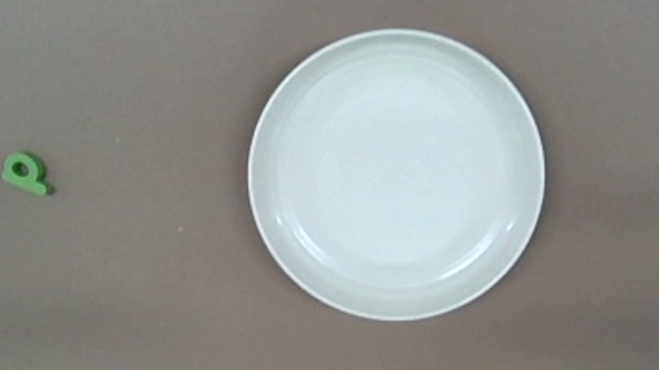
From the image, the width of the beige plate is estimated at 19.9 centimetres.
The camera is separated from the beige plate by 51.2 centimetres.
